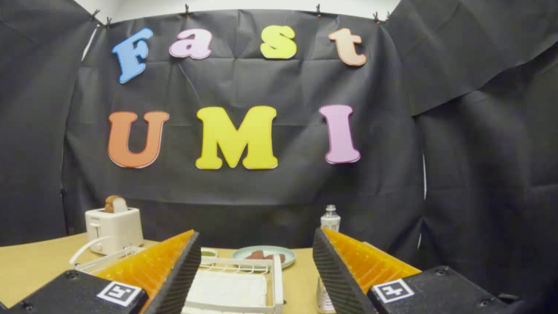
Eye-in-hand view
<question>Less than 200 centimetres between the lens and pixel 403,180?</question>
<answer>yes</answer>
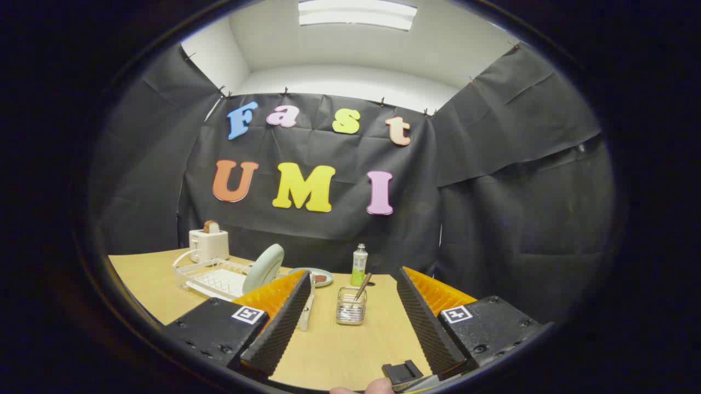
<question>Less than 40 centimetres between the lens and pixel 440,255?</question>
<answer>no</answer>
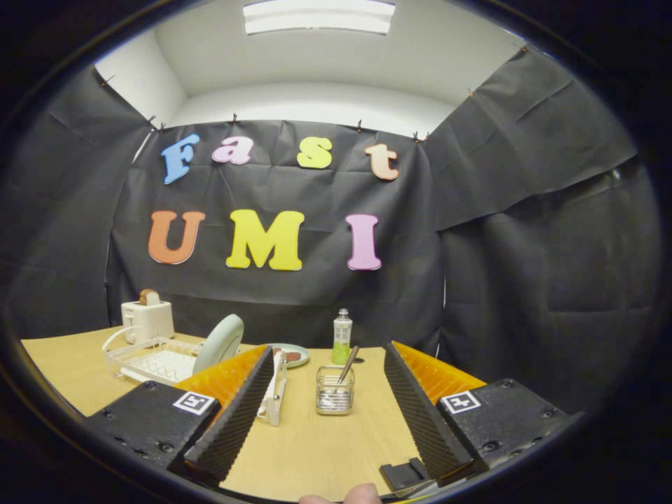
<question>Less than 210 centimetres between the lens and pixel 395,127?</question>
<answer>yes</answer>
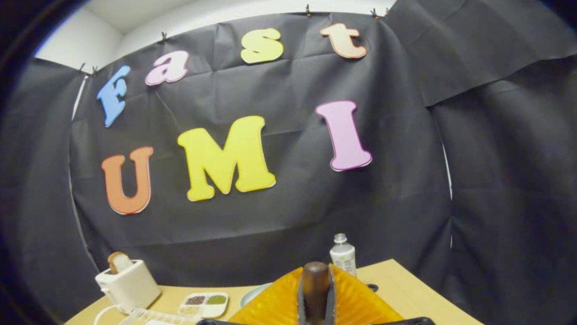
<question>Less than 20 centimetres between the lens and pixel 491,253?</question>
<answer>no</answer>
